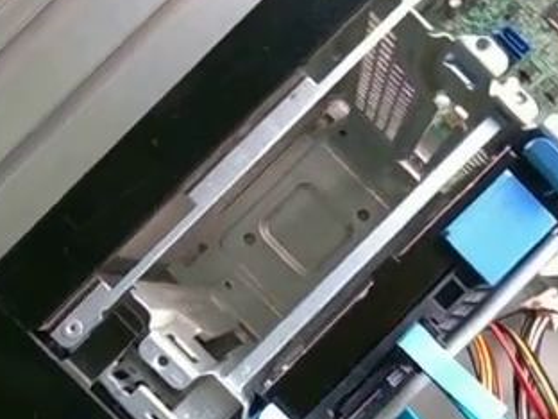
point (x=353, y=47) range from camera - 19.5 centimeters
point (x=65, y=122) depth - 37.8 centimeters
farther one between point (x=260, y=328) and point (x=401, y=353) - point (x=260, y=328)
